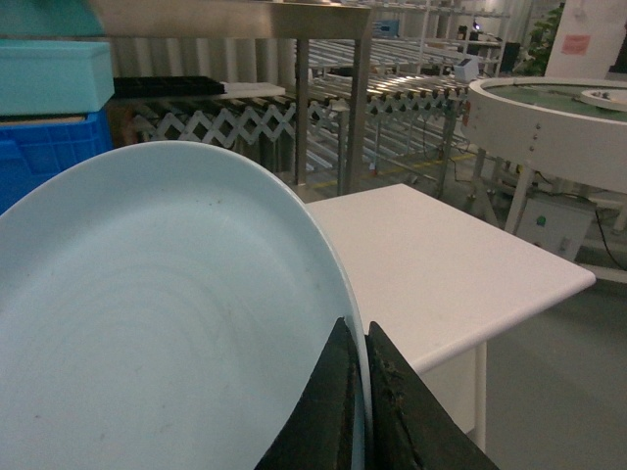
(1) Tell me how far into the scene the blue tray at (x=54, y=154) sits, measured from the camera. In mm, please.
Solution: Approximately 630 millimetres.
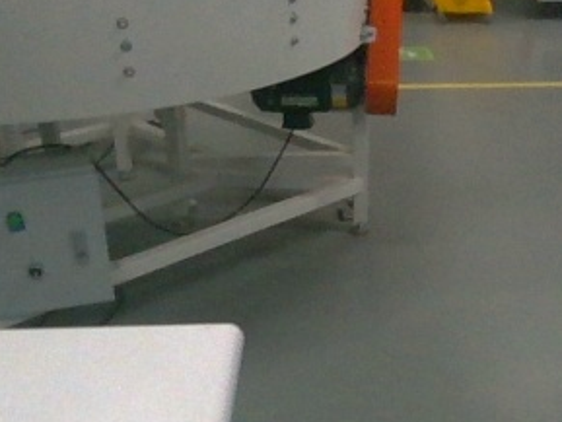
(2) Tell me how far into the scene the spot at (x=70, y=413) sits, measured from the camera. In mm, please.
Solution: Approximately 508 millimetres.
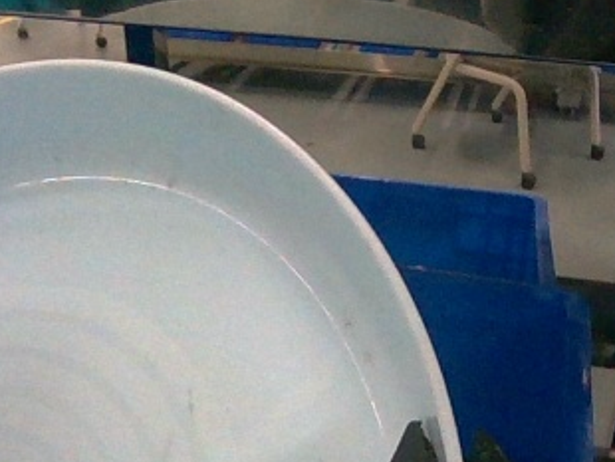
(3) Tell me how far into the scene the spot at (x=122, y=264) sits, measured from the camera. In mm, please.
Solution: Approximately 135 millimetres.
